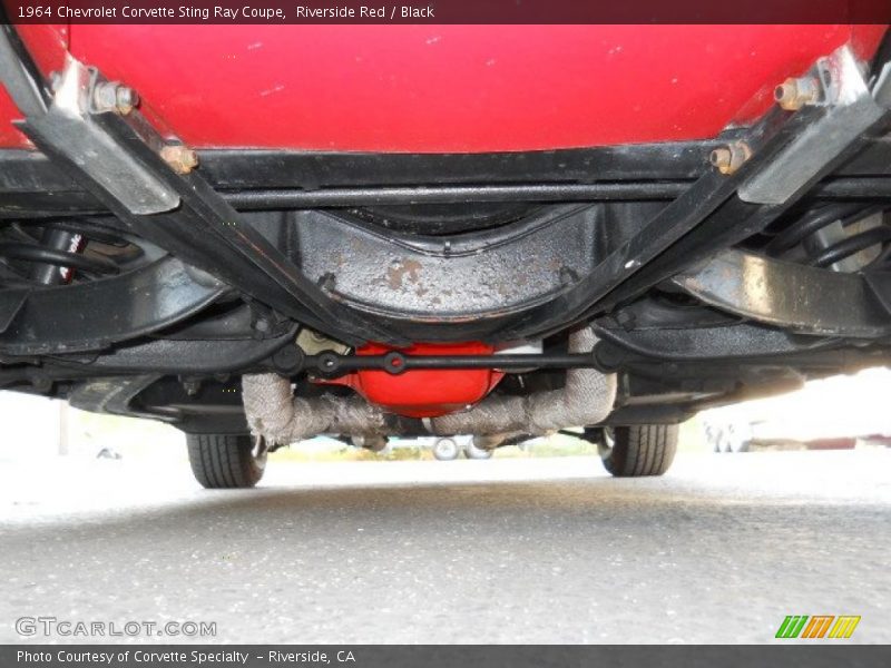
Hey, how wide's the metal bracket at column 820, row 134? Give it in meters. Digits only.
0.05

What does the black rubber tire at column 225, row 460 measure across? Give it in meters. Digits only.
0.21

Guess how far the black rubber tire at column 225, row 460 is from the lens. Give it in meters. Digits only.
3.09

